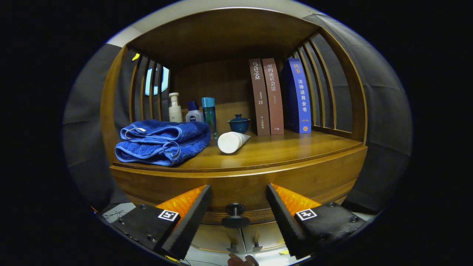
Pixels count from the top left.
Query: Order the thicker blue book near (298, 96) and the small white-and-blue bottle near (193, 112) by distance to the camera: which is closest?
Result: thicker blue book
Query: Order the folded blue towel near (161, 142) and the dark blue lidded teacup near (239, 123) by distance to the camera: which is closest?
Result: folded blue towel
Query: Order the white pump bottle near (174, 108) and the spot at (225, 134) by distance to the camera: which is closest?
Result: spot at (225, 134)
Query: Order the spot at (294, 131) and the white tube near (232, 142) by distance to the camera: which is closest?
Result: white tube near (232, 142)
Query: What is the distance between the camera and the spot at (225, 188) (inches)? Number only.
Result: 5.4
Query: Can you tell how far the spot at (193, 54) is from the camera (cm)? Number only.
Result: 33.1
